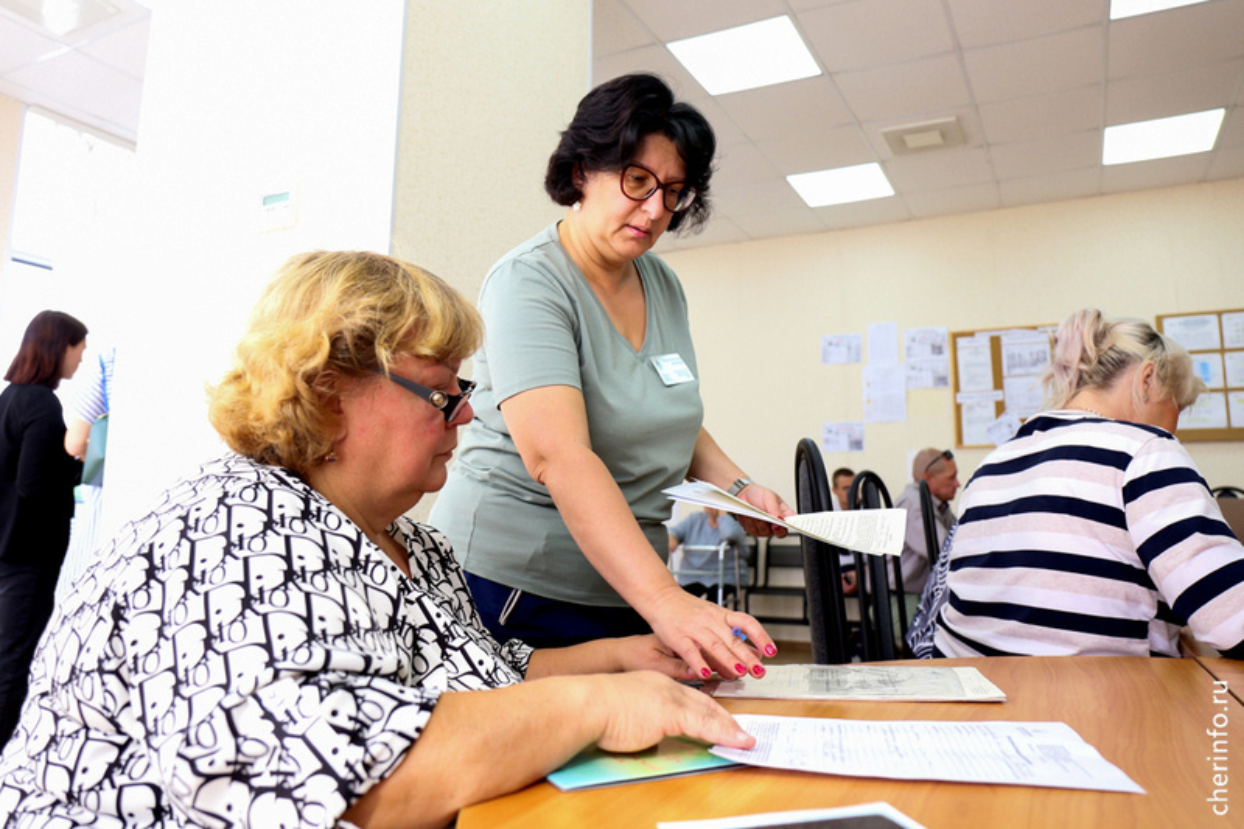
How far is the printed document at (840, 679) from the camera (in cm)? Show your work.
Opposite edges: (711, 685), (998, 687)
True span ≈ 33.6 cm
Span in pixels = √((998 - 711)² + (687 - 685)²) = 287 px
Focal length ≈ 870 px
Depth = focal length × true span / span in pixels = 870 × 33.6 / 287 = 101.9 cm
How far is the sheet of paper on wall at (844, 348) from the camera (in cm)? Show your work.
Opposite edges: (820, 348), (862, 348)
True span ≈ 30.3 cm
Span in pixels = 862 - 820 = 42 px
Depth = focal length × true span / span in pixels = 870 × 30.3 / 42 = 627.6 cm
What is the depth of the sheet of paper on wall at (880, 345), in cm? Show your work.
Opposite edges: (881, 322), (881, 364)
True span ≈ 30.0 cm
Span in pixels = 364 - 322 = 42 px
Depth = focal length × true span / span in pixels = 870 × 30.0 / 42 = 621.4 cm
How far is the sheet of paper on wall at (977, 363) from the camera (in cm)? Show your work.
Opposite edges: (972, 335), (976, 391)
True span ≈ 37.9 cm
Span in pixels = √((976 - 972)² + (391 - 335)²) = 56 px
Depth = focal length × true span / span in pixels = 870 × 37.9 / 56 = 588.8 cm
